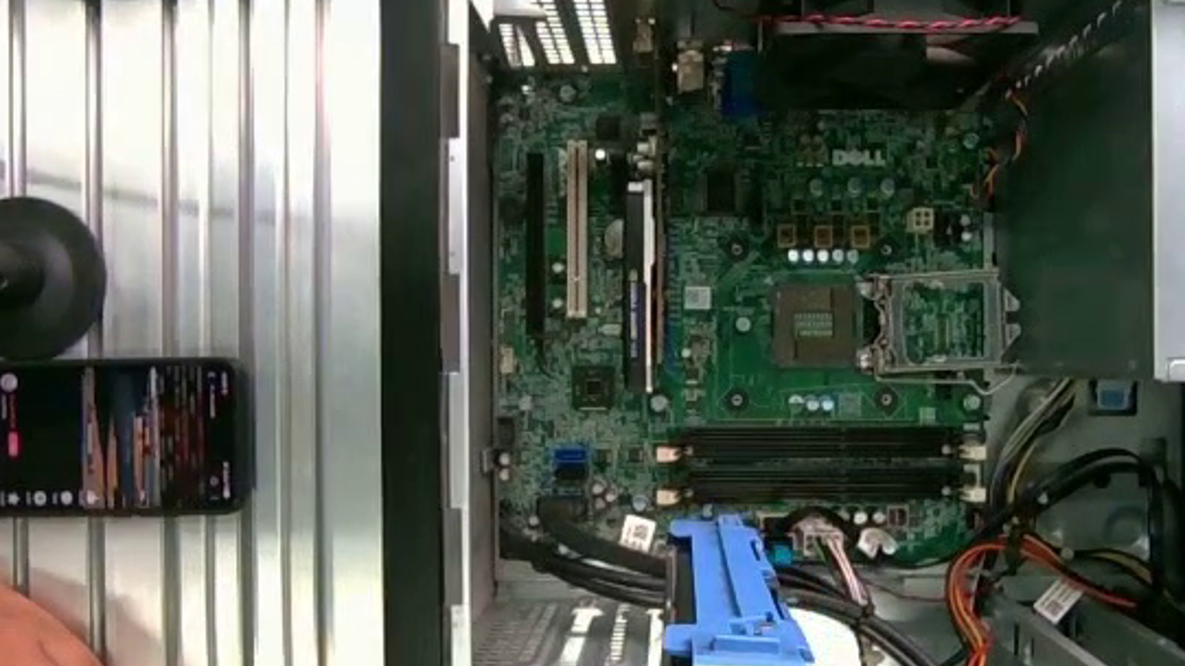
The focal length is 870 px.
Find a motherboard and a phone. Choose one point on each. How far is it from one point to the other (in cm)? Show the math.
Motherboard: at (754, 307), depth ≈ 43.3 cm
Phone: at (97, 439), depth ≈ 43.5 cm
Offset across the image ≈ 33.9 cm
Depth offset = 43.5 − 43.3 = 0.2 cm
Total distance = √(offset across the image² + depth offset²) = √(33.9² + 0.2²) = 33.9 cm
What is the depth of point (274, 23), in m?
0.45
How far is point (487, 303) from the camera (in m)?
0.42
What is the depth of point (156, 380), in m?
0.43
